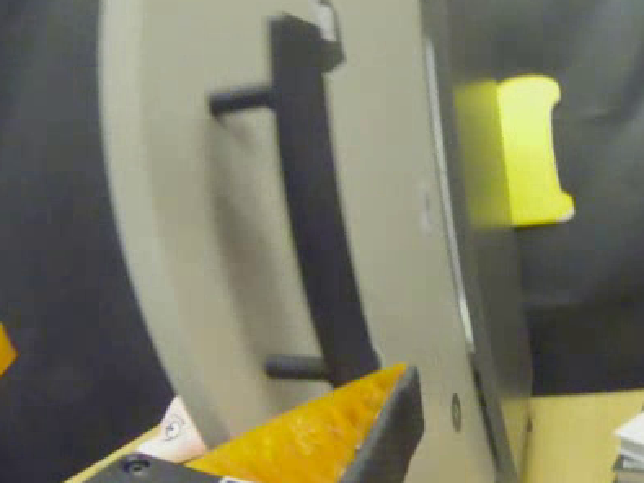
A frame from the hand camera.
what depth is the point at (206, 185) at
In cm, please. Answer in a sentence.
Answer:
From the viewpoint of this photo, the point at (206, 185) is 17 cm away.
Find the distance between the point at (594, 247) and the camera. In cm, please. Answer in a sentence.
Answer:
The point at (594, 247) lies at roughly 83 cm from the camera.
Find the distance between the point at (566, 434) and the camera. In cm, please. Answer in a sentence.
Answer:
The camera sees the point at (566, 434) at a depth of 68 cm.
In terms of distance to the camera, which is greater: the point at (592, 314) or the point at (460, 451)? Answer in a sentence.
Answer:
Of the point at (592, 314) and the point at (460, 451), the more distant from the viewpoint is the point at (592, 314).
